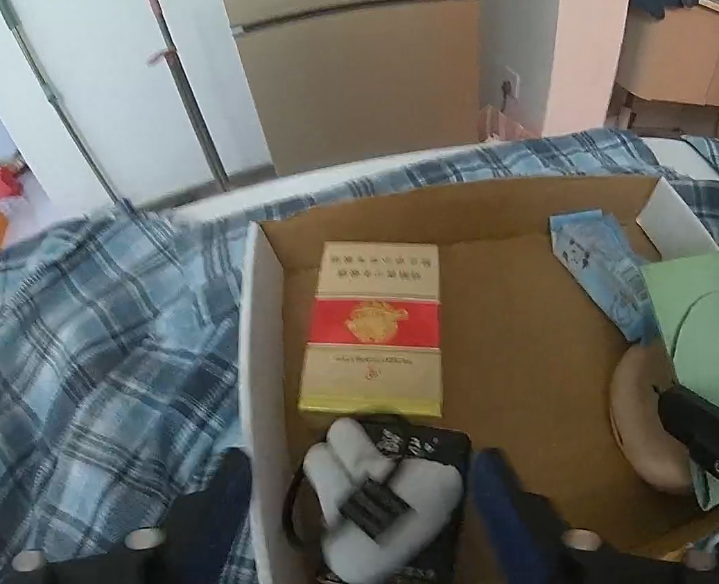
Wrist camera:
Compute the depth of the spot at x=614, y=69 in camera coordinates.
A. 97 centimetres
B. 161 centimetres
A
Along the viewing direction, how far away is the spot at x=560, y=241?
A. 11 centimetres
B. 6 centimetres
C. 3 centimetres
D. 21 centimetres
D
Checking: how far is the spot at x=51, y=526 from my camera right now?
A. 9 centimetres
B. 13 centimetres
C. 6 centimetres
B
